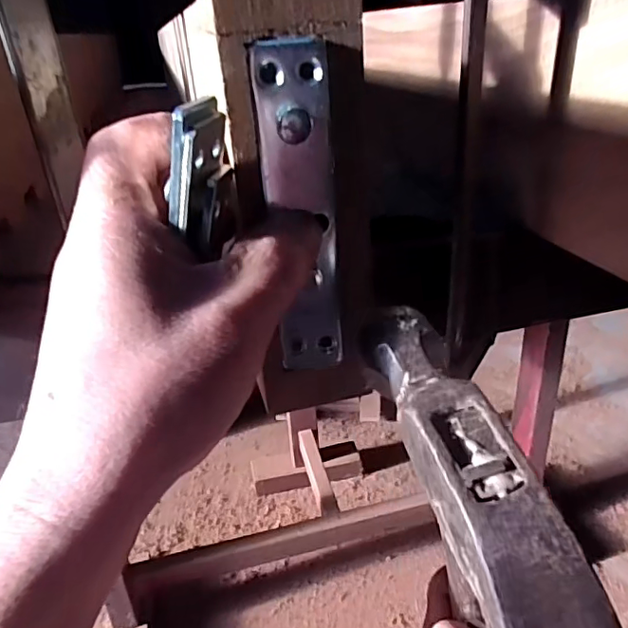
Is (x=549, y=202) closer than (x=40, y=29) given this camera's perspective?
No

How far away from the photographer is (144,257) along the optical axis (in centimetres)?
16.2

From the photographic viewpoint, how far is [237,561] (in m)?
1.081

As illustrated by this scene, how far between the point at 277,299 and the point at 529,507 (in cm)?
9.2

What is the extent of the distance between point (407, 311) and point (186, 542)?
1099mm

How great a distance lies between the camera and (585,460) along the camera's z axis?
124.4cm

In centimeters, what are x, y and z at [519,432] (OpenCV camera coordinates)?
(36.2, 20.8, 97.6)

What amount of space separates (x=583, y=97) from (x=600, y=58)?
0.080 ft

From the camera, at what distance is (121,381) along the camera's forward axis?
15.2 cm

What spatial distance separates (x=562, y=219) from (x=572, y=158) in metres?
0.042

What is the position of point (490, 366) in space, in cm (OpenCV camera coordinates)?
(52.9, 15.8, 165.5)

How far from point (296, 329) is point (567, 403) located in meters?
1.435

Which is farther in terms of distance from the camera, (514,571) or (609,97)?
(609,97)

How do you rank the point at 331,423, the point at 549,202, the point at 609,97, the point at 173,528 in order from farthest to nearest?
the point at 331,423, the point at 173,528, the point at 549,202, the point at 609,97

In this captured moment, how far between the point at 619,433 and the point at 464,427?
1.391m

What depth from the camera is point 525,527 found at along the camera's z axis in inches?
5.11

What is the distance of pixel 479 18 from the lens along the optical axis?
1.062ft

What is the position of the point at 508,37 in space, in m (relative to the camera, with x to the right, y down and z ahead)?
(0.143, -0.203, 0.406)

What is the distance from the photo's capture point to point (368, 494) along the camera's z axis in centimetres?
121.2

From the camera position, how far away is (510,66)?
16.15 inches

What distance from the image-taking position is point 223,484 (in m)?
1.269

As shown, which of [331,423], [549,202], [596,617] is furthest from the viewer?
[331,423]

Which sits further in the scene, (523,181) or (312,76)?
(523,181)
